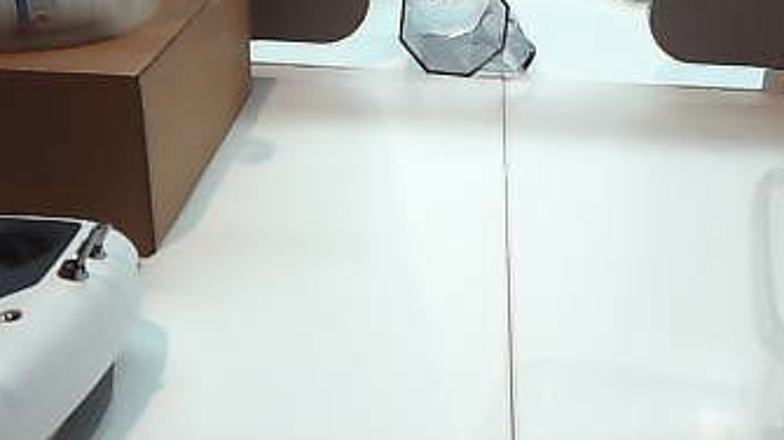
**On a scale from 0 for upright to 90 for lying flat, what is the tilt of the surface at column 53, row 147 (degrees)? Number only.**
0

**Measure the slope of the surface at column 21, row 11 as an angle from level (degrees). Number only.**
87

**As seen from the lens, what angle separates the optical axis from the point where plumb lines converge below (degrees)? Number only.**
63

